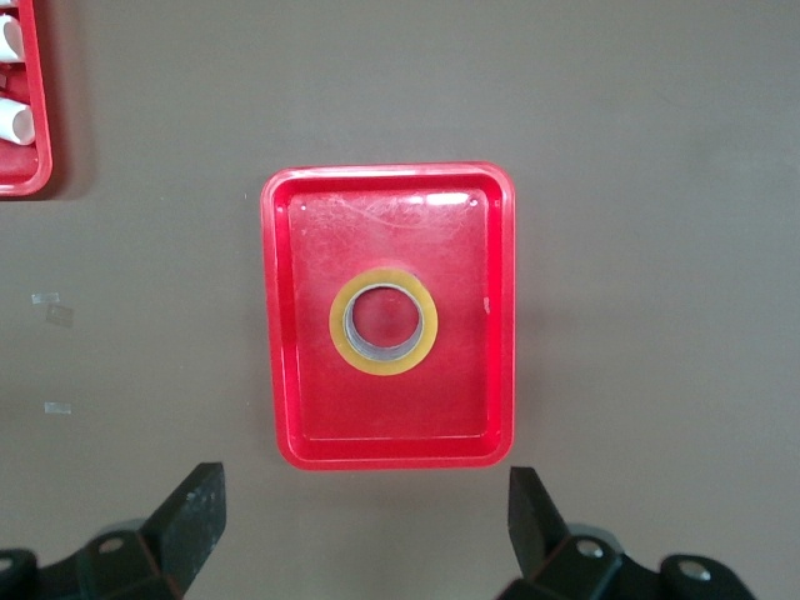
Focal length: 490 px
<question>Which is closer to the hand's fingertips, the tape at (373, 359) or the red tray at (415, 236)?
A. the red tray B. the tape</question>
<answer>B</answer>
